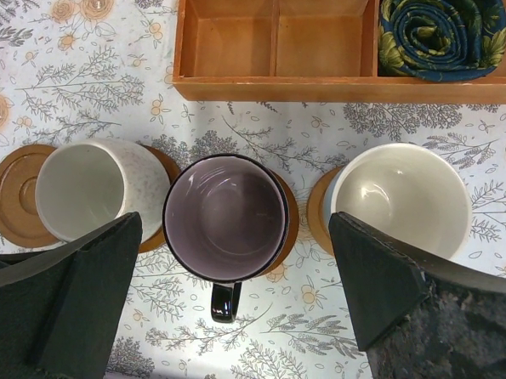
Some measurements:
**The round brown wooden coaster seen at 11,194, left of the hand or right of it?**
Left, as far as I can tell.

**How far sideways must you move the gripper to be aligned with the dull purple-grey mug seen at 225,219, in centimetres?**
For the dull purple-grey mug seen at 225,219: 1.0 cm to the left.

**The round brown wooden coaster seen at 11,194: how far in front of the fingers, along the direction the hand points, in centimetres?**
Around 13.1 cm to go.

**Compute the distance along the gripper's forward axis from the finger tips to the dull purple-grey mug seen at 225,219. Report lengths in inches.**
About 3.6 in, forward only.

